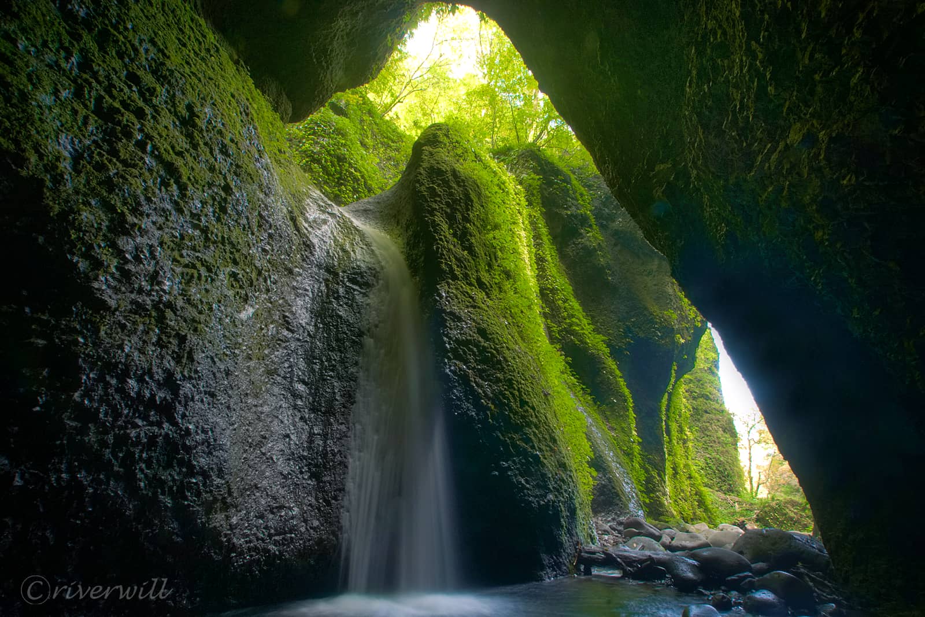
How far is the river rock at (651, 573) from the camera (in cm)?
428.1
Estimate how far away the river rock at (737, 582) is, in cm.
389.4
